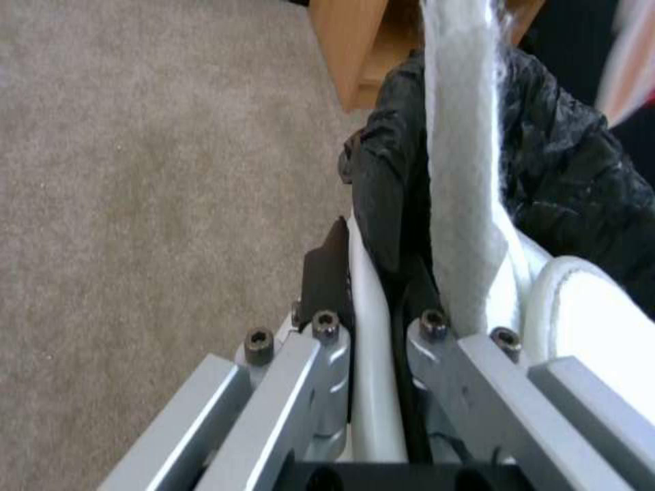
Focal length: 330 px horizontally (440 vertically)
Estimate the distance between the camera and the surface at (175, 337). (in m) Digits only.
0.424
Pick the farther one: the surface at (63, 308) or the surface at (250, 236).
surface at (250, 236)
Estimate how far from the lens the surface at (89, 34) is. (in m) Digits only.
0.591
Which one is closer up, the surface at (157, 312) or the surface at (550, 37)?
surface at (157, 312)
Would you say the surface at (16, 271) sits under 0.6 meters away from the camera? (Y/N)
Y
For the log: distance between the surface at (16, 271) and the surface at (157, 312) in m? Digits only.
0.165
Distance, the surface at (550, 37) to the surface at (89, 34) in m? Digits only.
0.923
